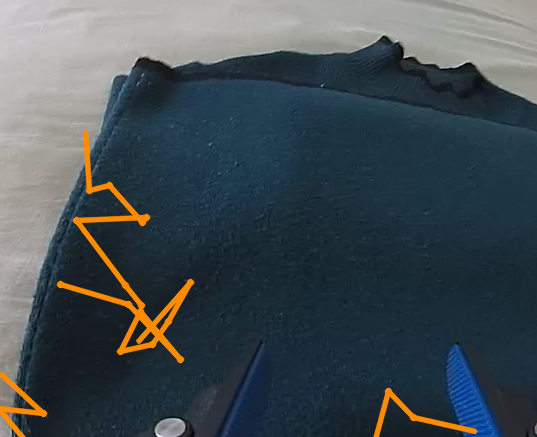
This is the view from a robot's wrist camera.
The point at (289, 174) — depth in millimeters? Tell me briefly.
Roughly 178 millimetres.
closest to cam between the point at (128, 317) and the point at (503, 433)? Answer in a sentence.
The point at (503, 433) is closer.
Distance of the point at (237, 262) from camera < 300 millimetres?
Yes
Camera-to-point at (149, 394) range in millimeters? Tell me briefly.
About 116 millimetres.
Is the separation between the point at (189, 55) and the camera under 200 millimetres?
No
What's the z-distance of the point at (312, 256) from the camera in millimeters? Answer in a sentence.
I'd say 153 millimetres.
